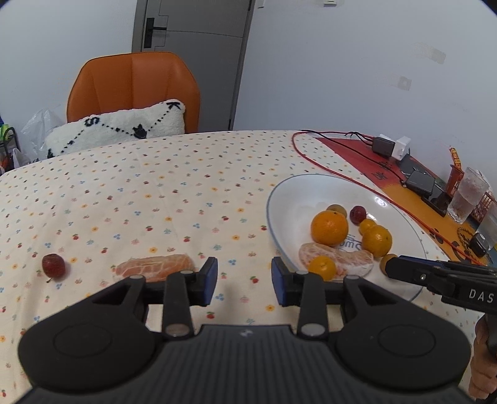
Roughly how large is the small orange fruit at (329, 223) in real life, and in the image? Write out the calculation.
True size ≈ 3.9 cm
Edge pixels: (329, 210), (329, 246)
Size in pixels = 246 − 210 = 36 px
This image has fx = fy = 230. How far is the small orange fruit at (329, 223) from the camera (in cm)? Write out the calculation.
Depth = focal length × true size / size in pixels = 230 × 3.9 / 36 = 24.9 cm
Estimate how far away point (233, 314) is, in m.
0.180
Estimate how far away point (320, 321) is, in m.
0.062
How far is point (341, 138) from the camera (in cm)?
61.0
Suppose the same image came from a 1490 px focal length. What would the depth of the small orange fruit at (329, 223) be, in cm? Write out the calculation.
Depth = focal length × true size / size in pixels = 1490 × 3.9 / 36 = 161.4 cm
